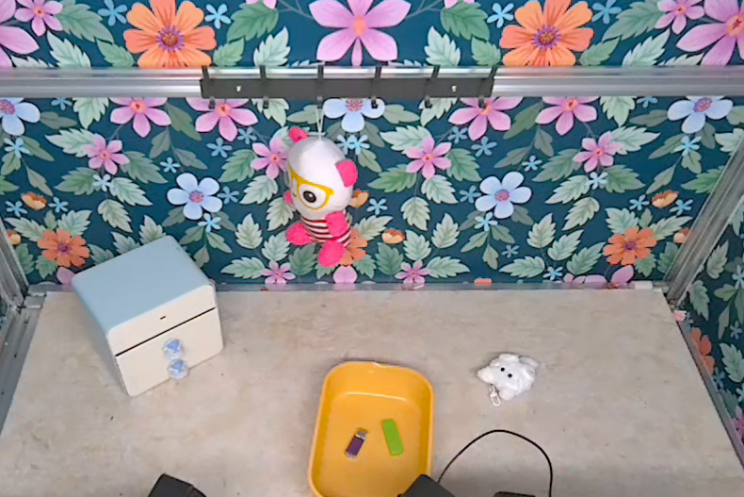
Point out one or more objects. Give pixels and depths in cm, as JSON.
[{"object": "pink white doll toy", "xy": [322, 176], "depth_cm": 97.9}, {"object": "white plush sheep toy", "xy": [510, 377], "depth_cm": 106.5}, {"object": "black hook rail", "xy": [263, 87], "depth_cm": 93.6}]
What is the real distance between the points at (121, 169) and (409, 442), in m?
0.616
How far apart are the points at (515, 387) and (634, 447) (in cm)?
19.3
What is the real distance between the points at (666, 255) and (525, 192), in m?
0.308
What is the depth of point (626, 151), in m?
1.067
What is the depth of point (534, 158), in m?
1.073
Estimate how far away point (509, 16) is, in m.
0.901
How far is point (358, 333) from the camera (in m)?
1.171
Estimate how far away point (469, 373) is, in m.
1.104
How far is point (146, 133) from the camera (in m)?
1.032
